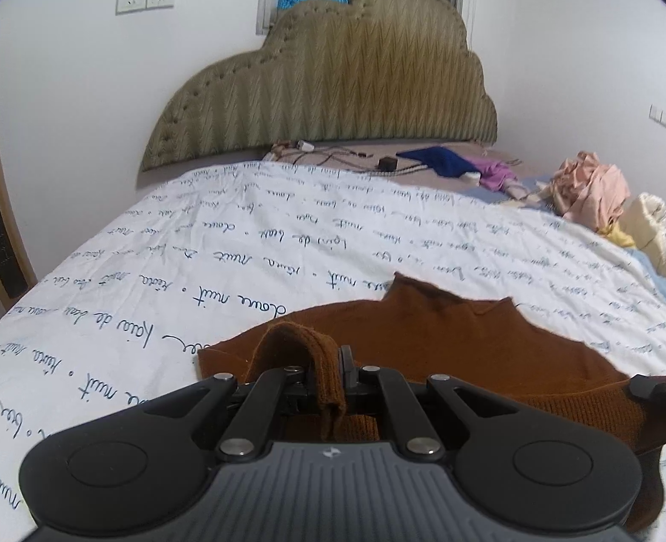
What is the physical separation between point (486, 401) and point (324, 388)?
49 millimetres

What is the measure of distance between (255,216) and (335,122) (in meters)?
0.80

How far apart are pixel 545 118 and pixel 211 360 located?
227.8 centimetres

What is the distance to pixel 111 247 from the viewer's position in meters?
0.37

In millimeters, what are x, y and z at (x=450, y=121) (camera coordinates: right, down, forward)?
(629, -798, 1490)

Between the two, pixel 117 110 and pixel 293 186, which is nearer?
pixel 293 186

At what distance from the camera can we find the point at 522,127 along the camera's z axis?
1.73 m

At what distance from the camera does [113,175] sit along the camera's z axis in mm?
721

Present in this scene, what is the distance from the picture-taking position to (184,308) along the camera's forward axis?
27.9 cm

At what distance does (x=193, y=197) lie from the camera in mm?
490

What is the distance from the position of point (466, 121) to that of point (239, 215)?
1.66m

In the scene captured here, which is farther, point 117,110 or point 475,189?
point 475,189

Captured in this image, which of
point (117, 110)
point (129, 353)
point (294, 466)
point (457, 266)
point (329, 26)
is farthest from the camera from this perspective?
point (329, 26)

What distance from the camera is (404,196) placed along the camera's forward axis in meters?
0.55

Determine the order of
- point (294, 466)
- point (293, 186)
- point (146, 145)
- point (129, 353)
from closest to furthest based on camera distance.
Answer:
point (294, 466), point (129, 353), point (293, 186), point (146, 145)

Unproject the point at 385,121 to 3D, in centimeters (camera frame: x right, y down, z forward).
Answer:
(22.2, -62.4, 121.6)

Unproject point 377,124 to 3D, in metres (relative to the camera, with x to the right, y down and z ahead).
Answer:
(0.182, -0.595, 1.196)

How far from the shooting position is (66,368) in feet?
0.62

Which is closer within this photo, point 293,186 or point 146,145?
point 293,186

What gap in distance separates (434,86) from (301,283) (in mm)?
1385

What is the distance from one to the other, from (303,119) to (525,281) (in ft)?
2.86

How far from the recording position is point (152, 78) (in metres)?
0.65

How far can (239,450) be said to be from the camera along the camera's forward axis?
0.06 metres
